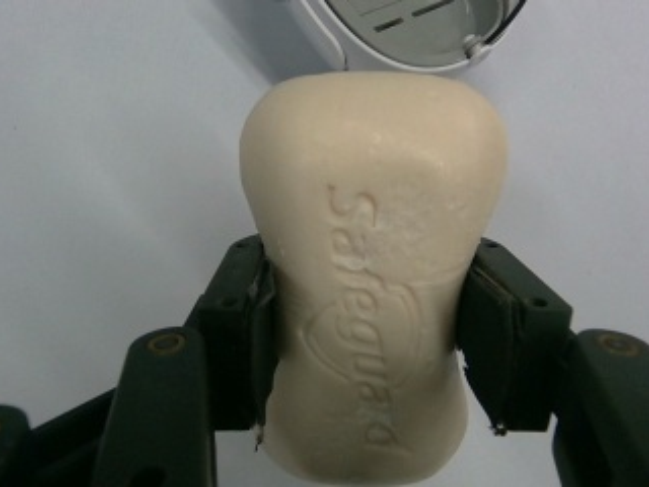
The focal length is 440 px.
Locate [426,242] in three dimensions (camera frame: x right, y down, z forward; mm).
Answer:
(18, 0, 78)

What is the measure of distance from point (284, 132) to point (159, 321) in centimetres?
13.1

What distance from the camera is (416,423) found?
87 mm

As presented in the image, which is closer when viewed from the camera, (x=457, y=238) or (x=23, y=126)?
(x=457, y=238)

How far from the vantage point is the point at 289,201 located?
0.079 meters

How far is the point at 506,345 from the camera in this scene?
74 mm

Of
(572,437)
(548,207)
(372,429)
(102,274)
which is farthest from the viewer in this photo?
(548,207)

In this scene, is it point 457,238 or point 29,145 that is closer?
point 457,238

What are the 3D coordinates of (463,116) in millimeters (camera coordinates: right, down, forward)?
(25, -22, 78)

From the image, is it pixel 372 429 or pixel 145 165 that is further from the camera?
pixel 145 165

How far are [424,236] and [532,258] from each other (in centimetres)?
14.7

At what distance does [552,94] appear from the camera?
0.215m

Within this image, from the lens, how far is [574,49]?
0.220 meters

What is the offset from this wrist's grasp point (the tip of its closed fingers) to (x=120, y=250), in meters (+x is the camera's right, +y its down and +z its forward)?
(-0.094, -0.003, 0.071)

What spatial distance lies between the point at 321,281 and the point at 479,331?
3.1 cm

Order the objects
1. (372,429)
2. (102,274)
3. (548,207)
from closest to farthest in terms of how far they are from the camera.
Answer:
(372,429) → (102,274) → (548,207)

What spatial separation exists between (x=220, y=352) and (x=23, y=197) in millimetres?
157

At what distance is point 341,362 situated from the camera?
0.084 m

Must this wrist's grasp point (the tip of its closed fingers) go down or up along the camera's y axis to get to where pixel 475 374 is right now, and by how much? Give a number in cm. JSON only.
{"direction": "down", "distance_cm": 1.8}

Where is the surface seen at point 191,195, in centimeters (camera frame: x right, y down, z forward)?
(-5.7, -2.0, 18.9)

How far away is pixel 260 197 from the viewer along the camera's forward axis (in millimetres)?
84

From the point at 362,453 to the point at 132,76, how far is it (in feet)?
0.593

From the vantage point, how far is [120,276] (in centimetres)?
18.2

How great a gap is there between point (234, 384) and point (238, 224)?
122 millimetres

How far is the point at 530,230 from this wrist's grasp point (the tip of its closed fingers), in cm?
12.7

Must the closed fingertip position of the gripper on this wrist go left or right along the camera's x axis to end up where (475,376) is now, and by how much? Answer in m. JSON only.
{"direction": "right", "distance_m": 0.020}

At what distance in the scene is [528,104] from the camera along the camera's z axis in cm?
21.2
